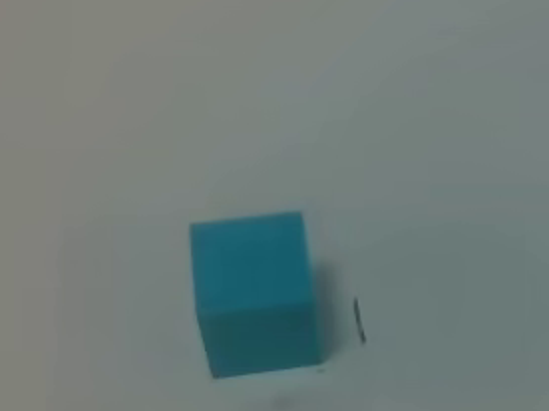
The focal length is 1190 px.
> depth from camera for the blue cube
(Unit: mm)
about 408 mm
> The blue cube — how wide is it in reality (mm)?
about 40 mm
